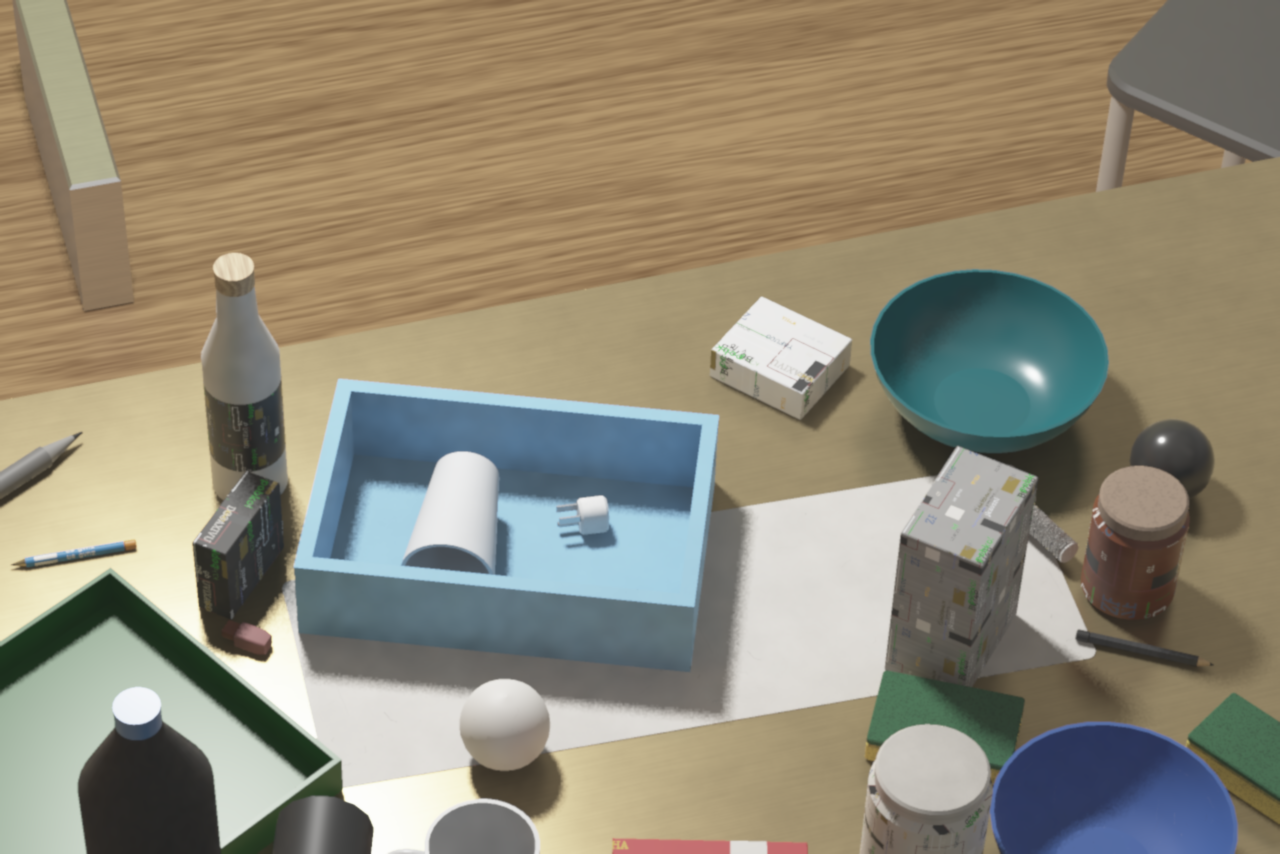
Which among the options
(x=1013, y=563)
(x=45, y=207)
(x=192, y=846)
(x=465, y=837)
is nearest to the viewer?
(x=192, y=846)

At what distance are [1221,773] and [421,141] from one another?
2.106 meters

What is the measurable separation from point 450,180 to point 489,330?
1533 millimetres

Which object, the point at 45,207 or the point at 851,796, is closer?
the point at 851,796

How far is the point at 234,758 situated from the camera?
2582mm

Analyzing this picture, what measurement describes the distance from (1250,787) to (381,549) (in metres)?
0.688

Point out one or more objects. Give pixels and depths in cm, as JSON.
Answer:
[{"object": "jar", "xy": [927, 794], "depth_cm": 240.3}, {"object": "pen", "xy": [77, 553], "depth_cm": 271.3}]

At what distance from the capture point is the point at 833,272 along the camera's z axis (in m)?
2.966

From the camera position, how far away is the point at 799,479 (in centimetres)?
279.8

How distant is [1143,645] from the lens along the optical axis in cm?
267.4

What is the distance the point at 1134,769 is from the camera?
2.562 m

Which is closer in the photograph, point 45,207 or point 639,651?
point 639,651

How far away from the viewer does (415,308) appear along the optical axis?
4255mm

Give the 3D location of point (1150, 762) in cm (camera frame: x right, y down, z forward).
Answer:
(37.2, 24.4, 255.7)

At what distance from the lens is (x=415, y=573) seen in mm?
2616

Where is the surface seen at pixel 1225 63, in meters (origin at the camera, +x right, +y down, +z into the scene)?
(0.650, -0.404, 3.901)

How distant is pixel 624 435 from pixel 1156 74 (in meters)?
1.336

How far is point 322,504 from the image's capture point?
104.81 inches
